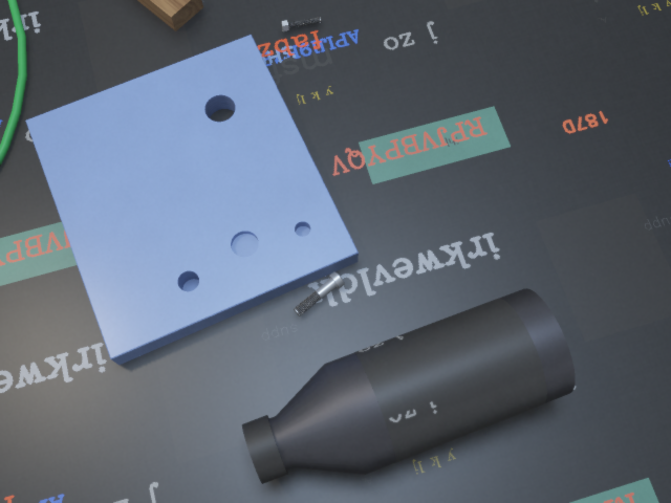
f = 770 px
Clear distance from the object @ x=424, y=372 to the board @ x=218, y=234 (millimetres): 52 millimetres
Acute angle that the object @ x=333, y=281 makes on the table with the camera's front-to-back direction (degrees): 51 degrees
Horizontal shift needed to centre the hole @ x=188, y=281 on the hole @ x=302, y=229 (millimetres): 68 millimetres
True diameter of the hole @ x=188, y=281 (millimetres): 12 millimetres
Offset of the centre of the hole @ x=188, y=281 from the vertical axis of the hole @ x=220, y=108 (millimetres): 107 millimetres
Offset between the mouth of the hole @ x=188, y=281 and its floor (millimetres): 14 millimetres
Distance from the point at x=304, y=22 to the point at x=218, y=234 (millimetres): 155 millimetres
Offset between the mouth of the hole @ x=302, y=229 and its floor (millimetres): 7 millimetres
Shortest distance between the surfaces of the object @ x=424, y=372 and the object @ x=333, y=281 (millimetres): 39 millimetres
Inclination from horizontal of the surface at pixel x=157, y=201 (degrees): 0 degrees
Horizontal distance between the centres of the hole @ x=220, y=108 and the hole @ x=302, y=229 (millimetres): 91 millimetres
